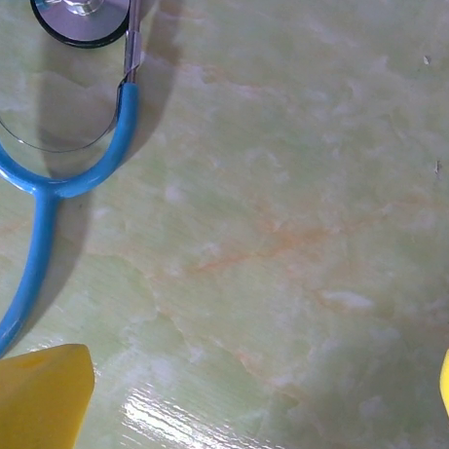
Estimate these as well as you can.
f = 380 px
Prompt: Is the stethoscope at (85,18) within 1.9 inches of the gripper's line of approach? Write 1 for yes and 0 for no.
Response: 0

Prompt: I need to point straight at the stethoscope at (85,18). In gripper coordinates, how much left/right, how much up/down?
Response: 8.5 centimetres left, then 6.9 centimetres up.

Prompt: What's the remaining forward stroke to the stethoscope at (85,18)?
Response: 12.8 centimetres forward.

